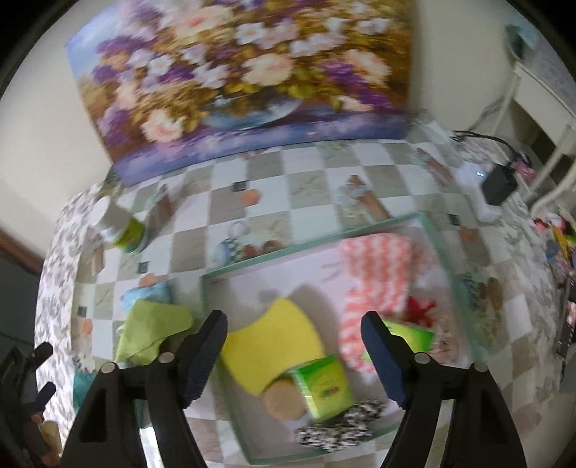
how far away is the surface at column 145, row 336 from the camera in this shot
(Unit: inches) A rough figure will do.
around 9in
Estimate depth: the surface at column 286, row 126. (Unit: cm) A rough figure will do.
around 34cm
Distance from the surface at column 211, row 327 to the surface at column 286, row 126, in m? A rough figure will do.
around 0.36m
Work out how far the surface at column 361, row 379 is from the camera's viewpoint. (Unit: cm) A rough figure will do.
around 21cm
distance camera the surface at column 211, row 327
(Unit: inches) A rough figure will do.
around 4in
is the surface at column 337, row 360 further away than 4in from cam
yes
